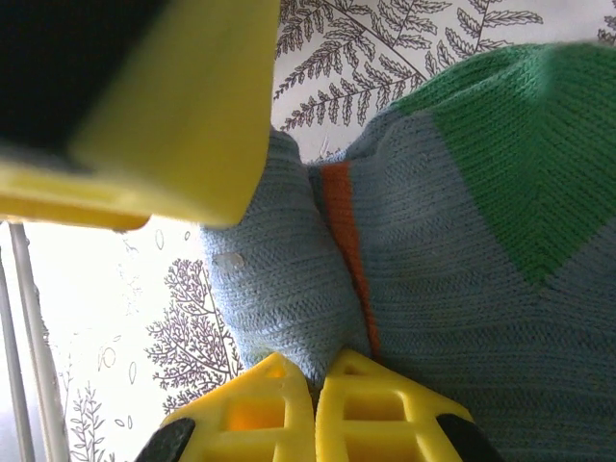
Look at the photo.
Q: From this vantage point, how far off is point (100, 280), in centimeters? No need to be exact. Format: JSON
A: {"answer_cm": 15}
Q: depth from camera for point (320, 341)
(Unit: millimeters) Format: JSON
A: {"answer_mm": 80}
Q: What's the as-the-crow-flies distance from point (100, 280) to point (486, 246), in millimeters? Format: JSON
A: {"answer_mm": 146}
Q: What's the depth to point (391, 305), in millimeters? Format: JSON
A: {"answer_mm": 88}
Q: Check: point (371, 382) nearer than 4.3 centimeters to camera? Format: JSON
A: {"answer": false}
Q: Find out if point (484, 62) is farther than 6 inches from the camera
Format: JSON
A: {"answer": false}
